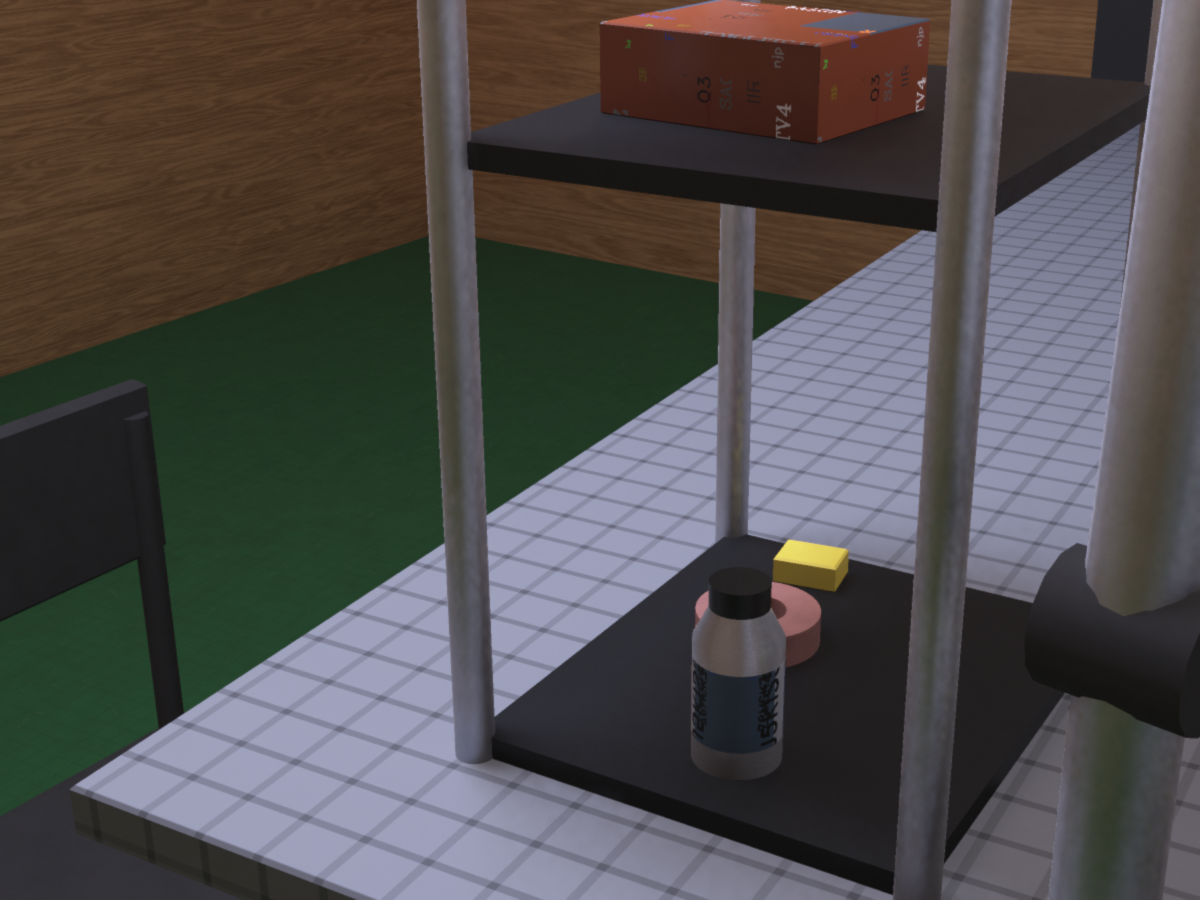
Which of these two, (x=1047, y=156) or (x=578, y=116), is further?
(x=578, y=116)

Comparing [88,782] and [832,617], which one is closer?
[88,782]

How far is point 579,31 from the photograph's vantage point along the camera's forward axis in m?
4.93

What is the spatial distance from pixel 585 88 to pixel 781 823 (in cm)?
437.5

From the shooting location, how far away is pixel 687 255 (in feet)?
16.26

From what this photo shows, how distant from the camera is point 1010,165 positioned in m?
0.69

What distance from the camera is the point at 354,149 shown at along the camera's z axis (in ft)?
16.69

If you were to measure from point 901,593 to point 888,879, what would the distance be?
0.27m

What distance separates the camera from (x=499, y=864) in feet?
2.56

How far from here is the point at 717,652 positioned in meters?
0.80

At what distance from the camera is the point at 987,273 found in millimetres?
635

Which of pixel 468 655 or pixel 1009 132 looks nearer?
pixel 1009 132

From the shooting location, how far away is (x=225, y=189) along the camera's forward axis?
470.6 cm

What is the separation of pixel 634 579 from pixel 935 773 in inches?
14.25

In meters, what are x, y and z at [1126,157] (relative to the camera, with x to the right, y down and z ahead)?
(0.661, -0.367, 2.126)

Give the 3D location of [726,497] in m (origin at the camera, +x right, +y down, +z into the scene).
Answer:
(0.080, 0.030, 1.067)

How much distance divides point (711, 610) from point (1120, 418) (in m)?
0.28
